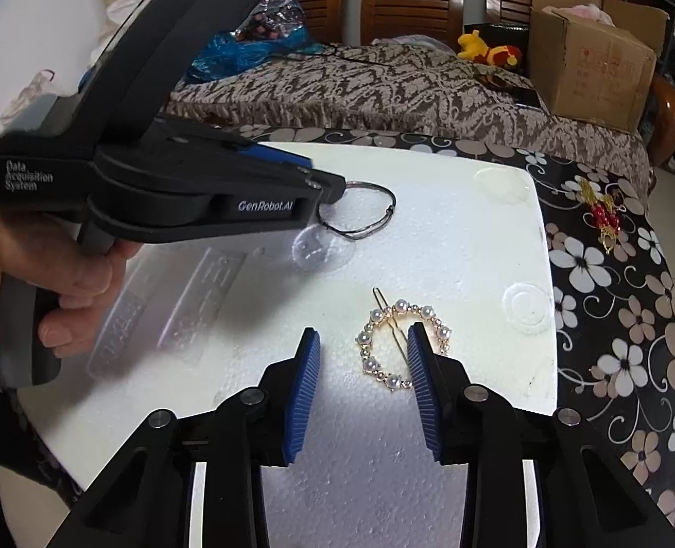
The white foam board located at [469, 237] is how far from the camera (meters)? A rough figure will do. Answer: 0.17
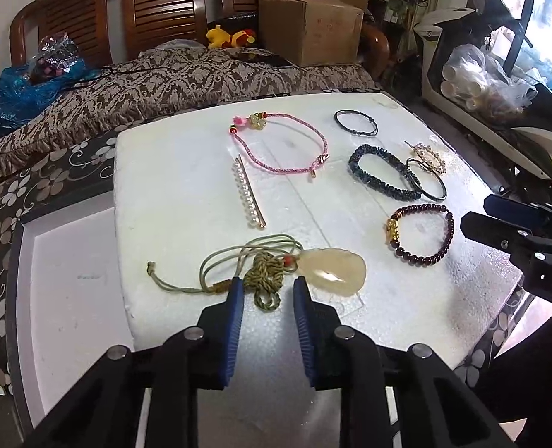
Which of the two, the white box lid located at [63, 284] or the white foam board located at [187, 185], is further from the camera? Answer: white box lid
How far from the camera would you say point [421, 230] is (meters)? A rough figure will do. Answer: 0.17
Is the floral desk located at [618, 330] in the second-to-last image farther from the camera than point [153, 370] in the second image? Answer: yes
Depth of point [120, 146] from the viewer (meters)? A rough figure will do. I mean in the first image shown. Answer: 0.07
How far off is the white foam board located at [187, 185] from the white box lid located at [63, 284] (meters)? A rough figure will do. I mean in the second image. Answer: 0.19
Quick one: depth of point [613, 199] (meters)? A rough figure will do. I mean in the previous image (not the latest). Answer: 0.29
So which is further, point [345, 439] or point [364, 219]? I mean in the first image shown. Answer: point [364, 219]
